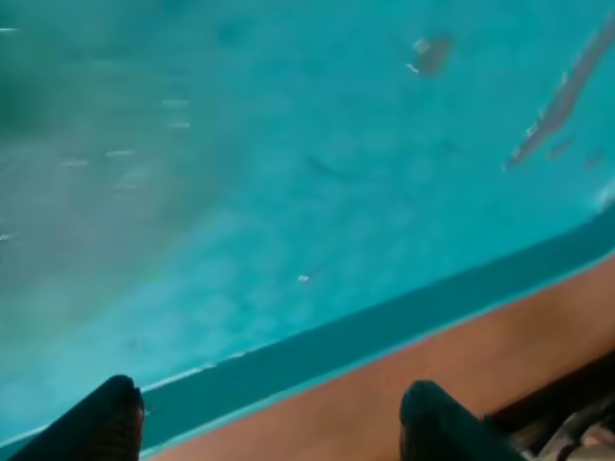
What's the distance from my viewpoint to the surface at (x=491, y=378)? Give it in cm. 37.1 centimeters
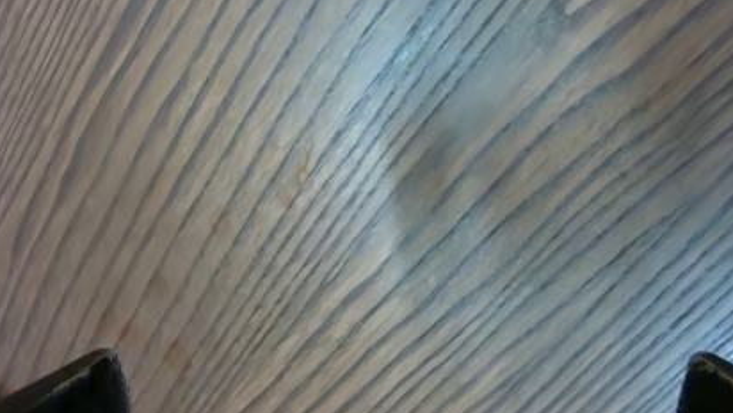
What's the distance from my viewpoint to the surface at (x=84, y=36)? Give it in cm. 21.6 centimeters
